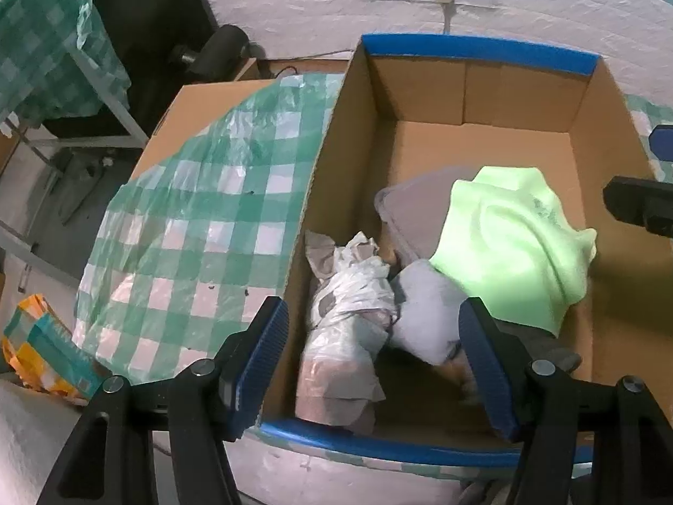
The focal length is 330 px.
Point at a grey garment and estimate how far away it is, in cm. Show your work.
Location: (428, 298)
Edge pixels: (417, 357), (433, 267)
Size in the image = sqrt((433 - 417)^2 + (357 - 267)^2) = 91 px
True size ≈ 5.4 cm
Distance from the camera = focal length * true size / size in the image = 330 * 5.4 / 91 = 19.6 cm
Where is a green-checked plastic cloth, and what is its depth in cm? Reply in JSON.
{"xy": [195, 239], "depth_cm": 31.8}
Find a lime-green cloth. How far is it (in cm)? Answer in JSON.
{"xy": [509, 247], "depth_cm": 21.3}
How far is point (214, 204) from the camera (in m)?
0.336
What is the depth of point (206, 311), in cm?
28.1
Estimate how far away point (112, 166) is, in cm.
89.4
